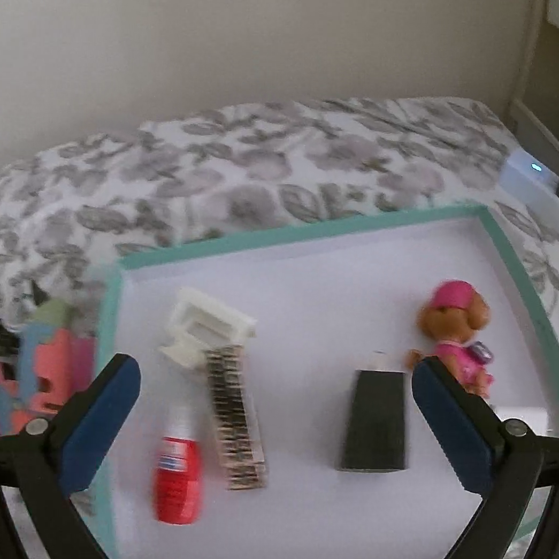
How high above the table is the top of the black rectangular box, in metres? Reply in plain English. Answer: It reaches 0.042 m.
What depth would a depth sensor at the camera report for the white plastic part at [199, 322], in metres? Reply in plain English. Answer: I'd estimate 0.190 m.
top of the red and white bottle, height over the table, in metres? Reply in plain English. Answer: Its top is 0.021 m up.
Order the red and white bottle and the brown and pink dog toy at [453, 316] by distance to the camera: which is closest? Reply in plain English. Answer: the red and white bottle
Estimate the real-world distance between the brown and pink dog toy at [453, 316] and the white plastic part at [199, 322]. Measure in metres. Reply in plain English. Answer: The distance is about 0.149 m.
